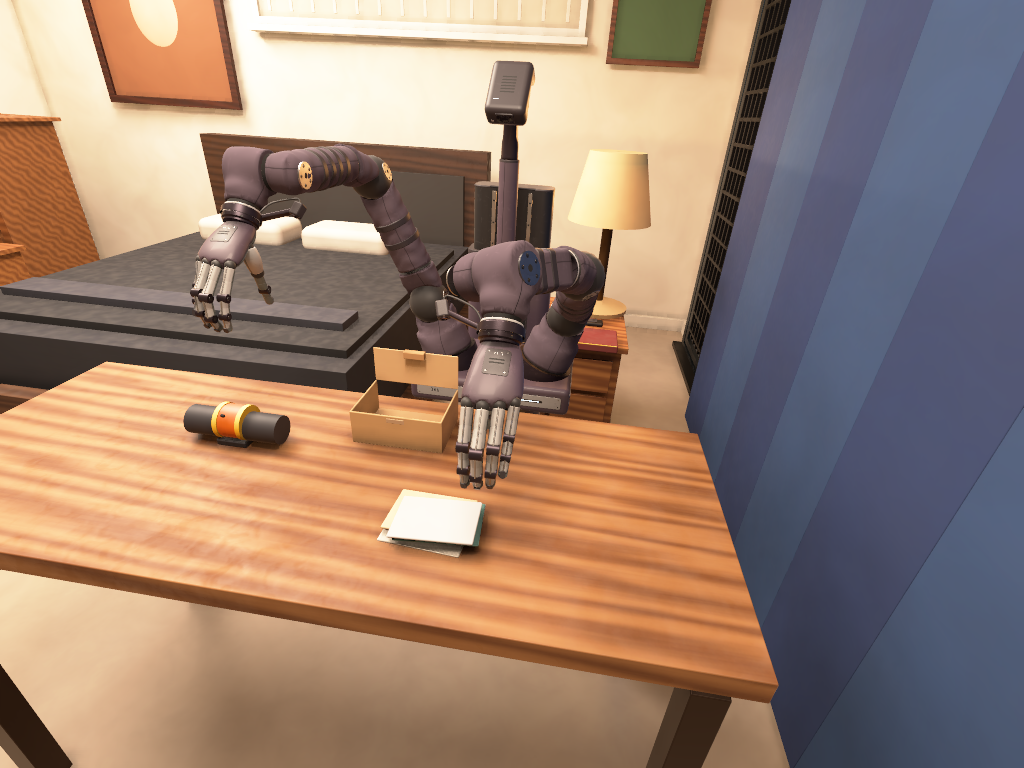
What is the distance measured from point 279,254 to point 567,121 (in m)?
1.95

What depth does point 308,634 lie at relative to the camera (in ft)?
4.74

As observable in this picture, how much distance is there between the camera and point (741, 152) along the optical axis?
2604mm

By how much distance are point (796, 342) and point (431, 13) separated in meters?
2.95

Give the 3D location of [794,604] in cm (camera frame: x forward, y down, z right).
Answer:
(122.8, 54.4, 69.8)

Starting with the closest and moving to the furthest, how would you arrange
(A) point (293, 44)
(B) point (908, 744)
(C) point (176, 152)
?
(B) point (908, 744)
(A) point (293, 44)
(C) point (176, 152)

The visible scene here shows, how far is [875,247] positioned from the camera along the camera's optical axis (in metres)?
1.06

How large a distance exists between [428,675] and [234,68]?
3.82 metres

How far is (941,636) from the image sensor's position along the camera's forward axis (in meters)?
0.77

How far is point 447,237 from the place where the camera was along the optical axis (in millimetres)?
3235

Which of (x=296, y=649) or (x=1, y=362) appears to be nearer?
(x=296, y=649)

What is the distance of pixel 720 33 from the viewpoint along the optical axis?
2862 millimetres

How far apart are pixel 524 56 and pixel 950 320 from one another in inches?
118.18

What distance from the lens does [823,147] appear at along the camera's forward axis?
1356mm

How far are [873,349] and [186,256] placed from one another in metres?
2.97

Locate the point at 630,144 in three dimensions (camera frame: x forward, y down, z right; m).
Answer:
(3.193, -1.538, 0.761)

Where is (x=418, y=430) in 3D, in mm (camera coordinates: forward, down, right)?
(936, 88, -176)

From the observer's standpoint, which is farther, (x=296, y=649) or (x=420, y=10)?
(x=420, y=10)

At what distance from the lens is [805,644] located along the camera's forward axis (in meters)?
1.16

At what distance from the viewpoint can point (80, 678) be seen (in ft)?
4.28

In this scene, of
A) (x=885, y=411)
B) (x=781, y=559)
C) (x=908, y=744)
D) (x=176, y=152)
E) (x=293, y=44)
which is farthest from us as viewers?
(x=176, y=152)

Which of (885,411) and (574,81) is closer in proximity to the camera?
(885,411)

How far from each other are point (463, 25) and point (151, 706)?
11.437 ft
